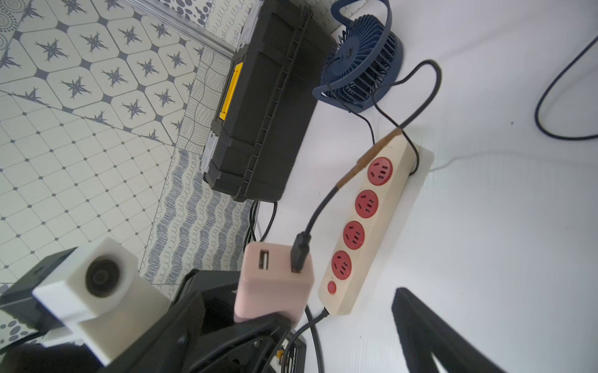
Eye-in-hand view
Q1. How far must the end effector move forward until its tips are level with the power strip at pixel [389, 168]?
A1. 0.189m

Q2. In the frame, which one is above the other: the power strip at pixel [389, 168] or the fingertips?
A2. the power strip at pixel [389, 168]

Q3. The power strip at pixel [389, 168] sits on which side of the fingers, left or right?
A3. right

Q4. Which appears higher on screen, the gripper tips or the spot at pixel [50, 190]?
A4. the spot at pixel [50, 190]

